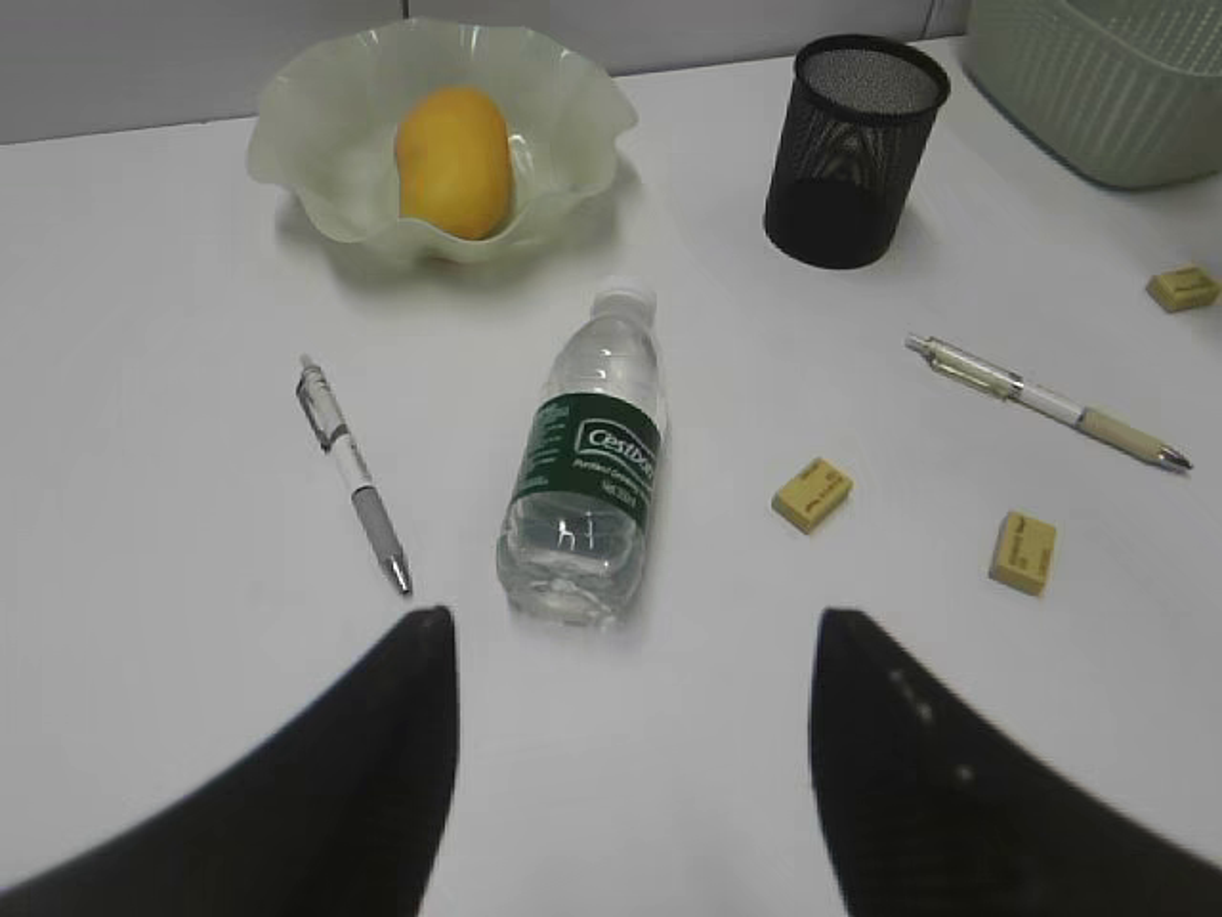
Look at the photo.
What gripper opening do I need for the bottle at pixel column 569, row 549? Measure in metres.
0.053

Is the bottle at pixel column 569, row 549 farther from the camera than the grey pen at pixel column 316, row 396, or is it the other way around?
grey pen

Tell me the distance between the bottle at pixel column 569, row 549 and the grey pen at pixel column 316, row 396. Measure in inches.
6.8

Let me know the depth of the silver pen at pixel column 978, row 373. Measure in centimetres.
48.0

